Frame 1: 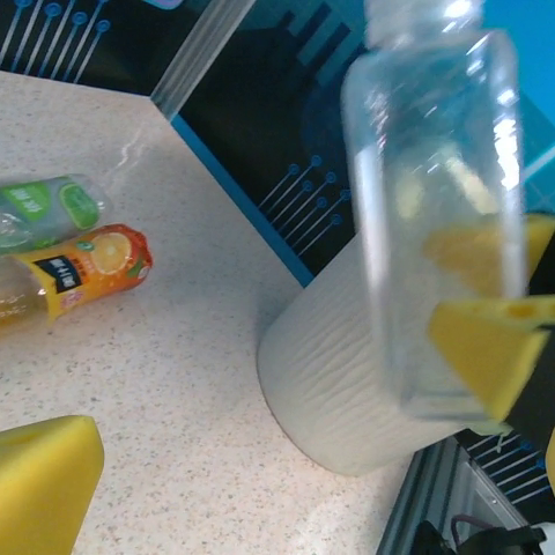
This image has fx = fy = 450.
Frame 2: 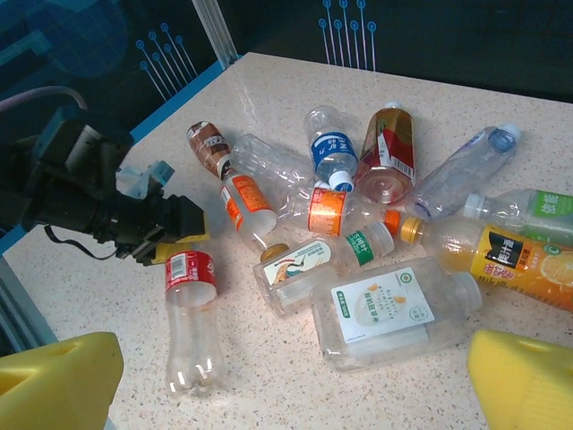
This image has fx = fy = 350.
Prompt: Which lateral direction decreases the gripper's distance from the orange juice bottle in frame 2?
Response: right

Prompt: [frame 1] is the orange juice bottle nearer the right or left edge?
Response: left

